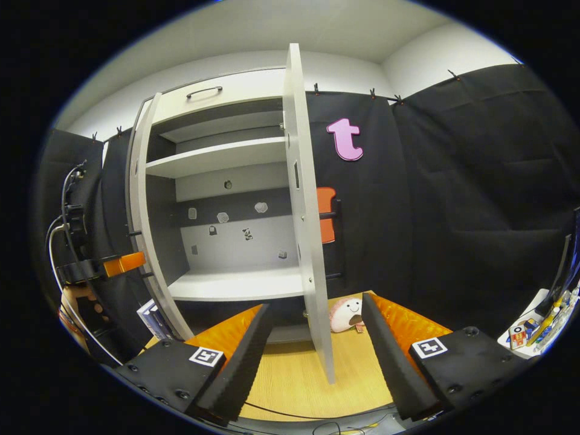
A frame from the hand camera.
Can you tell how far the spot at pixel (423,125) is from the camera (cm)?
95 cm
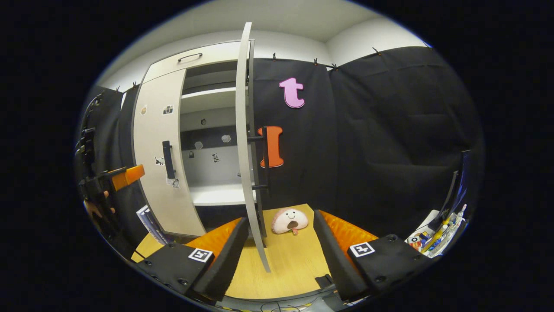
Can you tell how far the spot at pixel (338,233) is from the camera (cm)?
9 cm
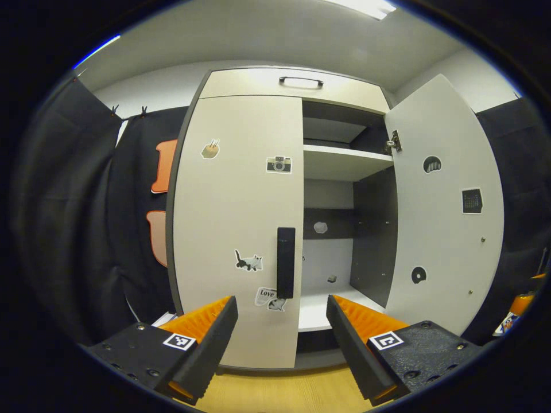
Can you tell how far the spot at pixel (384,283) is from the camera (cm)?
39 cm
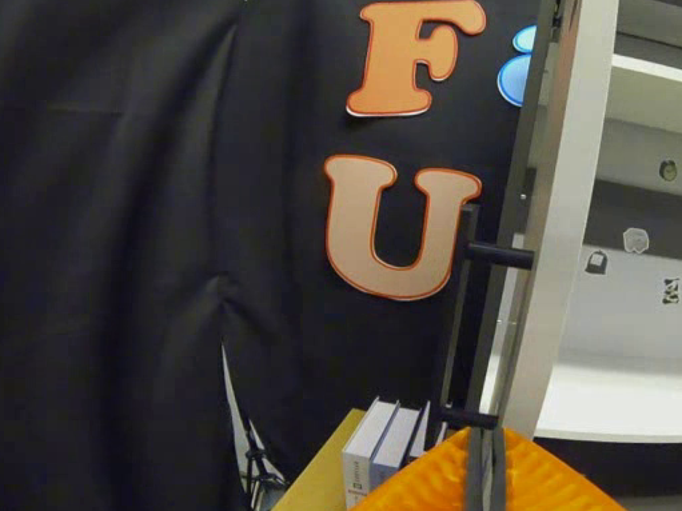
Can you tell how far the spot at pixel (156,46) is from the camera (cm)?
70 cm
